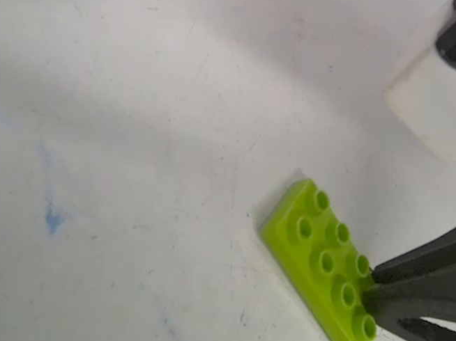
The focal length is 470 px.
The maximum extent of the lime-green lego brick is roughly 2.7 inches.
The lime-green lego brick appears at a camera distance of 7.3 inches.
